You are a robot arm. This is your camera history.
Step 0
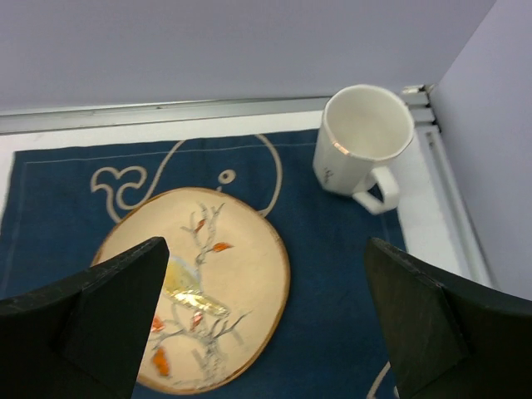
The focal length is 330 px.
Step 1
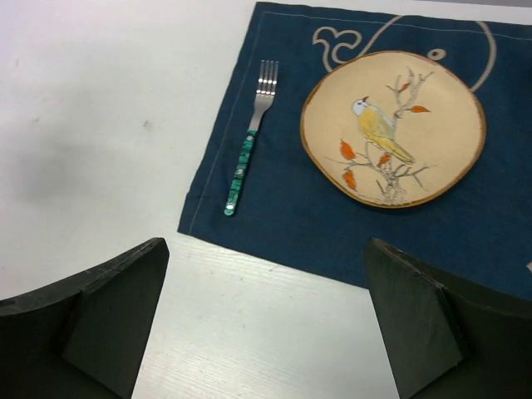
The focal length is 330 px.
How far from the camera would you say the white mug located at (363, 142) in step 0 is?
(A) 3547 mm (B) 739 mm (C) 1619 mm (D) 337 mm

D

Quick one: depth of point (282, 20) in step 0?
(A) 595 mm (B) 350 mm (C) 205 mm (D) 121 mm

B

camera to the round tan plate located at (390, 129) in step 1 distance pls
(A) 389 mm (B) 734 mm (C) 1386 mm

A

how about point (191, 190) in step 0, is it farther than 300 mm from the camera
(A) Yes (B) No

A

